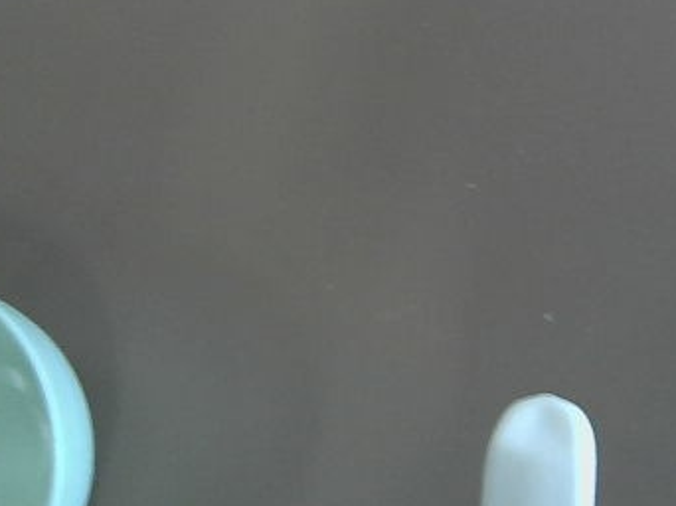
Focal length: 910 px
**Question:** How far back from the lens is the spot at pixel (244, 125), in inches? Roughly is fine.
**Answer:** 14 inches

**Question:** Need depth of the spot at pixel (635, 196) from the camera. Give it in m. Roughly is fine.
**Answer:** 0.32 metres

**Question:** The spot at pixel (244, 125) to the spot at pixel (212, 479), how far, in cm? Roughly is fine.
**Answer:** 13 centimetres

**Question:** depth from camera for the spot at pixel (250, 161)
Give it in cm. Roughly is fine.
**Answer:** 36 centimetres

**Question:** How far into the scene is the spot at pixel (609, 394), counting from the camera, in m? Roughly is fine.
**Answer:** 0.31 metres

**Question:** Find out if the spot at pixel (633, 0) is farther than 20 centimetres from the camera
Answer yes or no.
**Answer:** Yes

